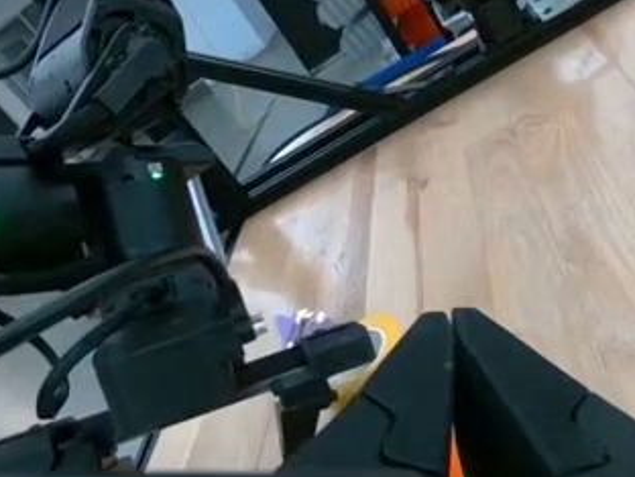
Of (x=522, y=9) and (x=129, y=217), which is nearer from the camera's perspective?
(x=129, y=217)

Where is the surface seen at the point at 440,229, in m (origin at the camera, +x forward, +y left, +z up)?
(0.484, -0.092, 0.007)

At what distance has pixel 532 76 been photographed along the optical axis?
1.945 ft

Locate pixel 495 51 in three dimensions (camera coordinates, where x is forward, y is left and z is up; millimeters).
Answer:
(647, -181, 189)

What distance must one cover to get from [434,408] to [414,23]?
2.584 metres

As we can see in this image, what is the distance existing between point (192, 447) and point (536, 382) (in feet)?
1.406

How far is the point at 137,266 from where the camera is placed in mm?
287

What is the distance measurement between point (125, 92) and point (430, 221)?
0.872ft

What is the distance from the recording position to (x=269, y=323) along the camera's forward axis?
1.768ft

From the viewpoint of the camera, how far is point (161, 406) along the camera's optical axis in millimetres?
278

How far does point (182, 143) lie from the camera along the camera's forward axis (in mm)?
356

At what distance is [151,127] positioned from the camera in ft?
1.174

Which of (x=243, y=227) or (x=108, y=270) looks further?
(x=243, y=227)

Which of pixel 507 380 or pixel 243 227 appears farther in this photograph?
pixel 243 227

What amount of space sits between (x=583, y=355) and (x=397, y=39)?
7.947 ft

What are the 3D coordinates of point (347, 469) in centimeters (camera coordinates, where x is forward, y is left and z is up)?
(5.8, -0.3, -2.0)

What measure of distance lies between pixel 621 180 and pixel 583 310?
11.0 cm

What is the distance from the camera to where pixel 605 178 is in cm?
40.5

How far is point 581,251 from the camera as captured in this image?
1.198 ft

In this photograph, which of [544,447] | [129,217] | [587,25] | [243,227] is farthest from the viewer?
[243,227]

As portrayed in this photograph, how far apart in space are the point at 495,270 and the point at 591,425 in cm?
35.1

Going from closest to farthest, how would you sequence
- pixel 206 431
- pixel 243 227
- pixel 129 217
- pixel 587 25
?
1. pixel 129 217
2. pixel 206 431
3. pixel 587 25
4. pixel 243 227

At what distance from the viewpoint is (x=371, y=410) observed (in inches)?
2.73
